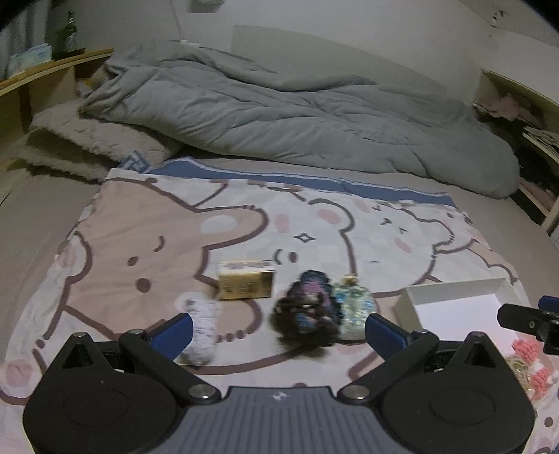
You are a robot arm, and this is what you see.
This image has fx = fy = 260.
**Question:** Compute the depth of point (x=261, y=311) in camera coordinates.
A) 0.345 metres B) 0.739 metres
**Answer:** A)

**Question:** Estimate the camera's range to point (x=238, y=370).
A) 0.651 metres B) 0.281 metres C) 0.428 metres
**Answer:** B)

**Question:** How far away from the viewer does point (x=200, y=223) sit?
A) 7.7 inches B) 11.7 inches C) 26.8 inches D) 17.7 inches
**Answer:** D)

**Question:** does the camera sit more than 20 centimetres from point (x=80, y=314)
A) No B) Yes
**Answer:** B)

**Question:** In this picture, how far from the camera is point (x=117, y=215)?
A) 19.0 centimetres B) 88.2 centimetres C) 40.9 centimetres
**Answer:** C)

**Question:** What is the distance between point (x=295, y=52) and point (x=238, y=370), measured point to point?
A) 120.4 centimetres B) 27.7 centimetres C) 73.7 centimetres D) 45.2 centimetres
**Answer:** A)

